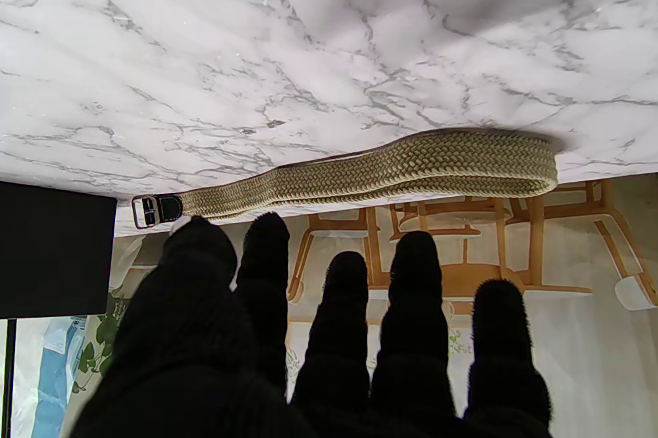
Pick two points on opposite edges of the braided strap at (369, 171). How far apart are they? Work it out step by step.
Physical size ≈ 28.3 cm
Opposite edges: (236, 181), (554, 158)
Apparent size = √((554 - 236)² + (181 - 158)²) = 319 px
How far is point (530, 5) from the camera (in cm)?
13.8
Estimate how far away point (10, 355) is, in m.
0.869
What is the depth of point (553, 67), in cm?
17.8
